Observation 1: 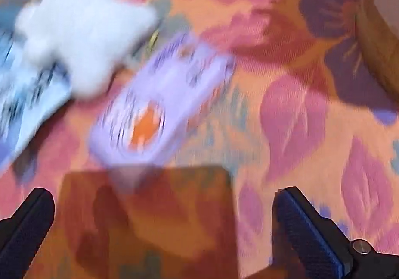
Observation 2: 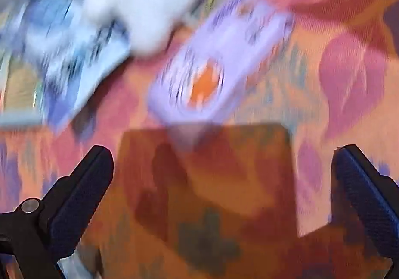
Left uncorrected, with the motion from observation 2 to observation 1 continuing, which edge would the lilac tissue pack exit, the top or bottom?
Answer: Bottom.
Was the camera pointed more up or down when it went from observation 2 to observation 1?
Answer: Up.
